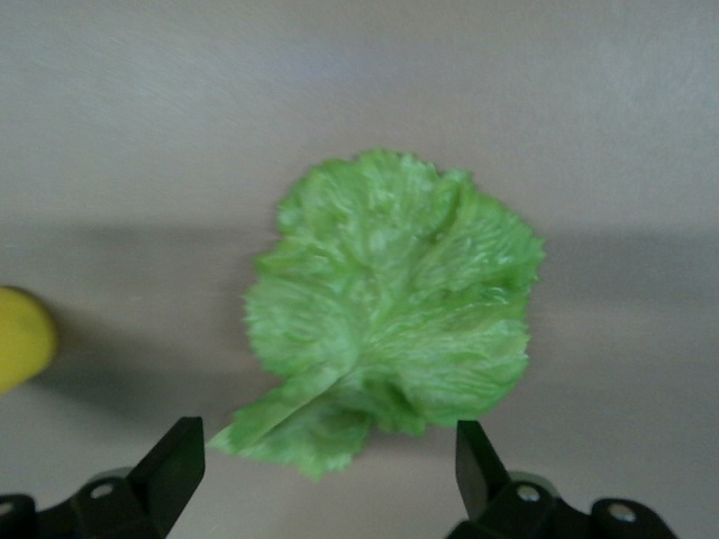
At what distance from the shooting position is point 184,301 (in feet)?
0.641

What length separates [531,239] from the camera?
175 millimetres

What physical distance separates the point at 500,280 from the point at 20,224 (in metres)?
0.211

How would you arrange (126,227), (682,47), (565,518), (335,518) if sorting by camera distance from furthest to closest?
(335,518)
(126,227)
(682,47)
(565,518)

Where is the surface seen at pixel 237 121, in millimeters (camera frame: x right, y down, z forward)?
(-51, -61, 176)

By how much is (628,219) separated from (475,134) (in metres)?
0.071

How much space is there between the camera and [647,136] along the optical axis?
0.548 feet

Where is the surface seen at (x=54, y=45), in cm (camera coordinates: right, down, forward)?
(-12.5, -9.2, 17.4)

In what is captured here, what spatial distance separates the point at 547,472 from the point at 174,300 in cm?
19.0

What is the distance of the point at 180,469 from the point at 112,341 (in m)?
0.098

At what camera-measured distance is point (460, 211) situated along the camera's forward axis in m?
0.174

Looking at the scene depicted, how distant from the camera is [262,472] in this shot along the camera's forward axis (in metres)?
0.212

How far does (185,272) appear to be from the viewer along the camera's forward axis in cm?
19.2

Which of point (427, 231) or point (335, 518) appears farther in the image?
point (335, 518)

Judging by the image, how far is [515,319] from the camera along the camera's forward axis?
0.178 metres

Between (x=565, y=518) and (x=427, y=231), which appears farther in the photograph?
(x=427, y=231)

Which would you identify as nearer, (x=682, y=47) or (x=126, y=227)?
(x=682, y=47)

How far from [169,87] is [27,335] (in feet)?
0.408

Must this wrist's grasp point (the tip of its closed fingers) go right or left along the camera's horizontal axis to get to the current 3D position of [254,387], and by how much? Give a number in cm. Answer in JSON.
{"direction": "left", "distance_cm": 3.9}

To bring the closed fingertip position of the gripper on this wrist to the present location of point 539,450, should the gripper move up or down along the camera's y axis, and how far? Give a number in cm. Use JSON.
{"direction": "down", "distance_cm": 2.3}

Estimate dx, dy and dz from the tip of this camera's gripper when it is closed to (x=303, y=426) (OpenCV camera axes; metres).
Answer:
(-0.015, 0.009, 0.028)

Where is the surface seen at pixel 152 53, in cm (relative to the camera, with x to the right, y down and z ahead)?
(-8.4, -8.7, 17.3)

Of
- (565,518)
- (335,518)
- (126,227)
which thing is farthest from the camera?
(335,518)

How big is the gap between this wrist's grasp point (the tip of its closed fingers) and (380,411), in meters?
0.032

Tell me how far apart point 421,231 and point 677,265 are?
107 millimetres

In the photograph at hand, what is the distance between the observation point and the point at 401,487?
0.685 feet

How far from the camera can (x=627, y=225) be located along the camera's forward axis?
0.574ft
